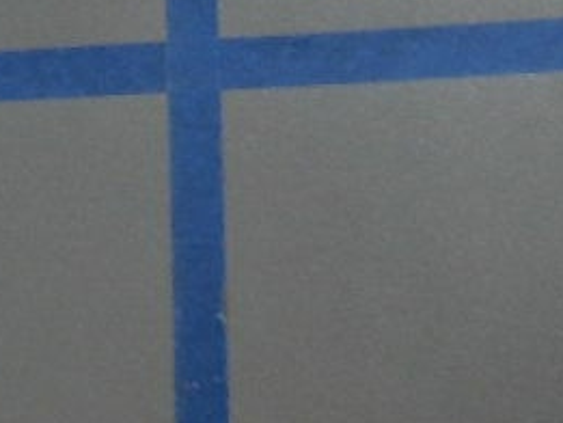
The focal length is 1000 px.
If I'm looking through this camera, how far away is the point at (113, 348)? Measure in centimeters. Somewhere near 18.3 cm.
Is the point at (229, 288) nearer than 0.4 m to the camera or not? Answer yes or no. yes
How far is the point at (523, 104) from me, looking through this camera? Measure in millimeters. Around 189 mm.
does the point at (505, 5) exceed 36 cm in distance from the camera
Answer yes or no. no
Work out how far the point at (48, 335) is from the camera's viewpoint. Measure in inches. Estimated at 7.2 in.
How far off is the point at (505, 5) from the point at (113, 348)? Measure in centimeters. Close to 9.7 cm.
